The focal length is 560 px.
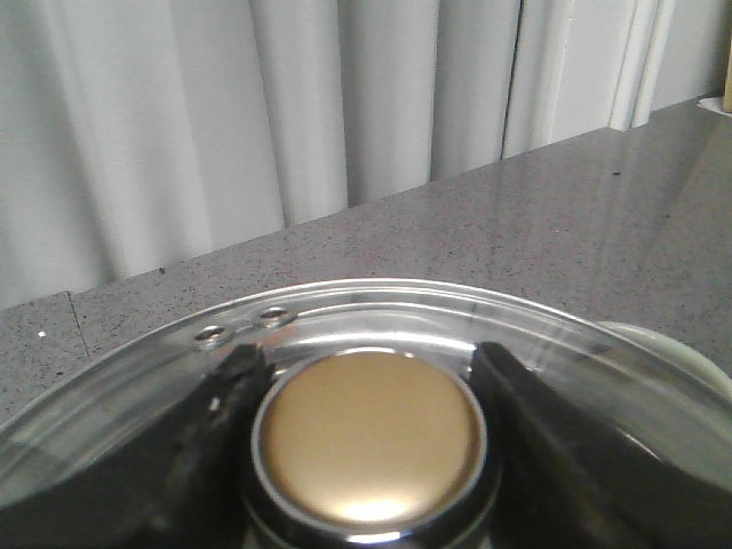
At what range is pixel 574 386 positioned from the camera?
0.640 ft

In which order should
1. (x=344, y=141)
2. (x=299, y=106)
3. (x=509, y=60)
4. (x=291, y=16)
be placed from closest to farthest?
(x=291, y=16), (x=299, y=106), (x=344, y=141), (x=509, y=60)

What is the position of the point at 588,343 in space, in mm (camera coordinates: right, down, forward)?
(78, 32, 200)

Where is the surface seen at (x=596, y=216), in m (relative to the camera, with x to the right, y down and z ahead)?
(0.226, -0.034, 0.559)

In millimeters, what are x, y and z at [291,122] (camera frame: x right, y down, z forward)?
(-70, -119, 522)

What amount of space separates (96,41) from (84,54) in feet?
0.046

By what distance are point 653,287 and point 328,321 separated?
0.347 meters

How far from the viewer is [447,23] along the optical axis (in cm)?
59.6

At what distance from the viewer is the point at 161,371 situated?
18.9 centimetres

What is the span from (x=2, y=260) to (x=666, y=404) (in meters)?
0.450

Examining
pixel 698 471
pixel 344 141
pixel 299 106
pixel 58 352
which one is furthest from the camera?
pixel 344 141

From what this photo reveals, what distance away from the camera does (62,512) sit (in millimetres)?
63

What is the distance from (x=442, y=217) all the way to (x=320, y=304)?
1.204ft

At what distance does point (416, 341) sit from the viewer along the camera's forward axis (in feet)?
0.695

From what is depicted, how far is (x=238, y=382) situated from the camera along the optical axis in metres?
0.097

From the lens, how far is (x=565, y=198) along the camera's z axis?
0.593m

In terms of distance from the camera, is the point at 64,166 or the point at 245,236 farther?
the point at 245,236

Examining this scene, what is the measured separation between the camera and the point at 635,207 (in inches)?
22.55

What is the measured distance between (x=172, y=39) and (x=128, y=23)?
1.16 inches

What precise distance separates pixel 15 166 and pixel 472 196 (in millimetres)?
414

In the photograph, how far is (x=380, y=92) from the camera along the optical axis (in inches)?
22.94

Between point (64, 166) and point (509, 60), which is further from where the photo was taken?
point (509, 60)

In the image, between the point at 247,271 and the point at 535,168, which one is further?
the point at 535,168
